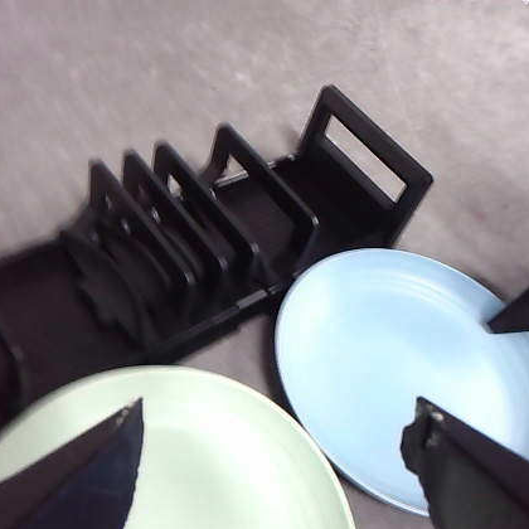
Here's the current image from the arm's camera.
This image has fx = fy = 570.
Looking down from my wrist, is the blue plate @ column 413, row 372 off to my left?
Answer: No.
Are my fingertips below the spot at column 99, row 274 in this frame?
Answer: Yes.
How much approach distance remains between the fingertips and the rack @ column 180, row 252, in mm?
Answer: 211 mm.
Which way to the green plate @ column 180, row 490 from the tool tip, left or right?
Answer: Left.
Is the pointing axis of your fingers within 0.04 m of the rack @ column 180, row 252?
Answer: No.
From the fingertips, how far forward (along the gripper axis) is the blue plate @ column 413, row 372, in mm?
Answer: 248 mm.
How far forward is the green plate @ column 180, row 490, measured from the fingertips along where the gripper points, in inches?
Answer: 5.9 in.
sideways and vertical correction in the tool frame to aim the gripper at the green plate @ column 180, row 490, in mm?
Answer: 55 mm to the left, 139 mm down.
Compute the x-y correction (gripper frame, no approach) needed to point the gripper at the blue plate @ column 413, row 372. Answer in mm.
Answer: 95 mm to the right, 116 mm down.
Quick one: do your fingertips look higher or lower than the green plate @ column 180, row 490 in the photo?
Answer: Higher.
